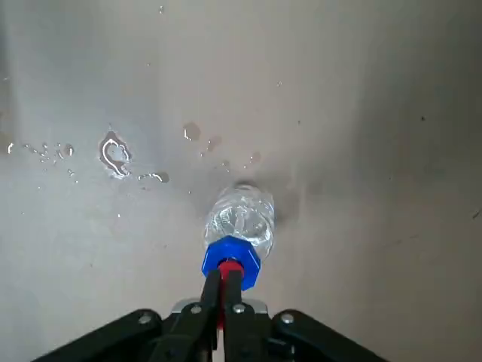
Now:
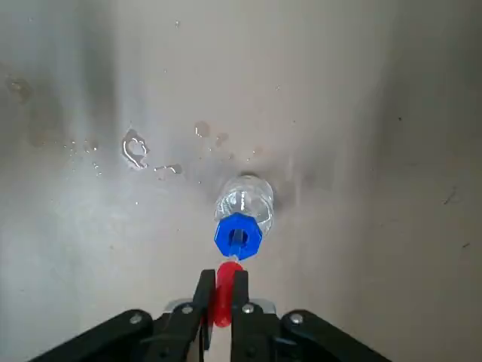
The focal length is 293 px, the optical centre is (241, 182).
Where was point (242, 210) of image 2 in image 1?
[235, 232]
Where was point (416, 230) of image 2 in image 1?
[436, 246]
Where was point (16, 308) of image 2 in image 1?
out of view
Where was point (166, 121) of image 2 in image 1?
[149, 123]
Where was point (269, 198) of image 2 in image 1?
[268, 213]
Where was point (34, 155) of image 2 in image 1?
out of view
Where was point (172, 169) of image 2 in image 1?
[158, 177]
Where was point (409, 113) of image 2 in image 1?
[431, 112]
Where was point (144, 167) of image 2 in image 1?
[126, 175]
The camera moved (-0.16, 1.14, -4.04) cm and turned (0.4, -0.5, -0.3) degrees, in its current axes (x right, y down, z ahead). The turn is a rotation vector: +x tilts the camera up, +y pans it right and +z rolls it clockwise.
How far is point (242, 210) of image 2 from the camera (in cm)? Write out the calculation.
In image 1: (235, 232)
Lens distortion: small
Corrected for the turn = (235, 232) rotated by (-0.4, 0.5, 0.3) degrees = (237, 234)
Disparity in y = 234 - 210 = 24 px
Pixels from centre = 234 - 182 = 52 px
Depth = (focal length * move down - pixels from centre * move ahead) / disparity = (293 * 1.14 - 52 * (-4.04)) / 24 = (334.02 - (-210.08)) / 24 = 544.1 / 24 = 22.7 cm
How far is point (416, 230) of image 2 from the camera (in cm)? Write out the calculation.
In image 1: (436, 246)
Lens distortion: small
Corrected for the turn = (436, 246) rotated by (-0.4, 0.5, 0.3) degrees = (440, 250)
Disparity in x = 440 - 416 = 24 px
Pixels from centre = 440 - 241 = 199 px
Depth = (focal length * move right - pixels from centre * move ahead) / disparity = (293 * (-0.16) - 199 * (-4.04)) / 24 = (-46.88 - (-803.96)) / 24 = 757.08 / 24 = 31.5 cm
